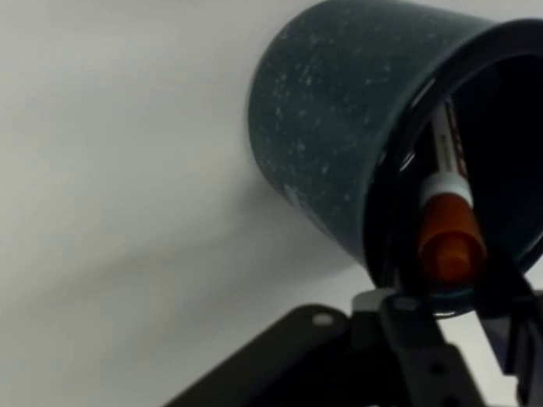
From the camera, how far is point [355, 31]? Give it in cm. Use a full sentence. Point [355, 31] is at a depth of 19.1 centimeters.
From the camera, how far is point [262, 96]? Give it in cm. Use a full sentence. Point [262, 96] is at a depth of 21.5 centimeters.
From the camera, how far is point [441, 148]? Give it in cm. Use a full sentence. Point [441, 148] is at a depth of 18.4 centimeters.
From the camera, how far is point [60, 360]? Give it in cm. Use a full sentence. Point [60, 360] is at a depth of 23.5 centimeters.
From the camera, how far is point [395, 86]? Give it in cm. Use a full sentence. Point [395, 86] is at a depth of 16.0 centimeters.
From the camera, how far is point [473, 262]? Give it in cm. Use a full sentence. Point [473, 262] is at a depth of 16.0 centimeters.
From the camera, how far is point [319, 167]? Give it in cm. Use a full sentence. The camera's distance to point [319, 167] comes out to 18.2 centimeters.
